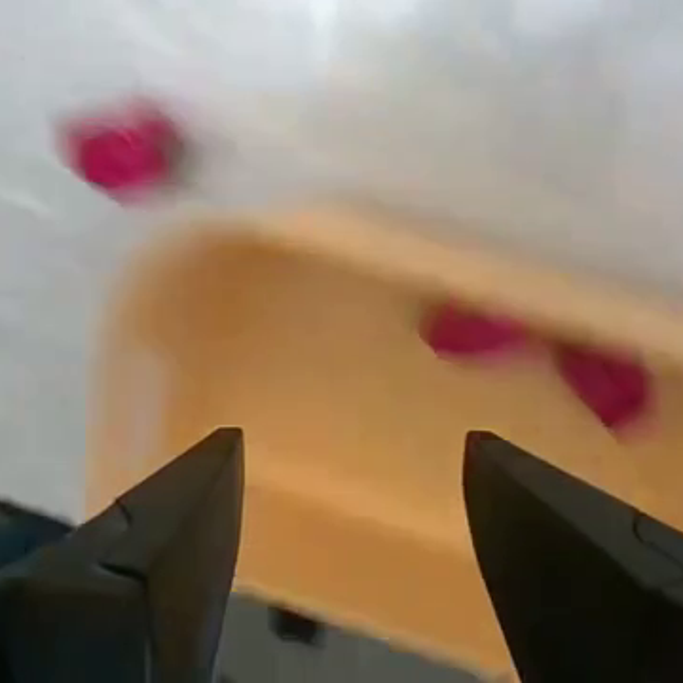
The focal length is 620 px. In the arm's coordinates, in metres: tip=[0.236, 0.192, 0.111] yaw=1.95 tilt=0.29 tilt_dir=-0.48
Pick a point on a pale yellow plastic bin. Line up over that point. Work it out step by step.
Pale yellow plastic bin: at (262, 329)
Spot straight below the gripper: (408, 224)
Error right in the image ≈ -0.049 m
Error up in the image ≈ -0.043 m
Image right, in the arm's axes = (cos(yaw), sin(yaw)) = (cos(1.95), sin(1.95)) = (-0.370, 0.929)
Image up, in the arm's axes = (-sin(yaw), cos(yaw)) = (-0.929, -0.370)
Move = error right · image right + error up · image up = -0.049 · (-0.370, 0.929) + (-0.043) · (-0.929, -0.370) = (0.058, -0.030) m
Target = tip + move = (0.236, 0.192) + (0.058, -0.030) = (0.294, 0.162) m
Distance to move = √(0.058² + (-0.030)²) = 0.065 m
Lined up before the move (within 0.02 m)? 0.065 ≥ 0.02, so no
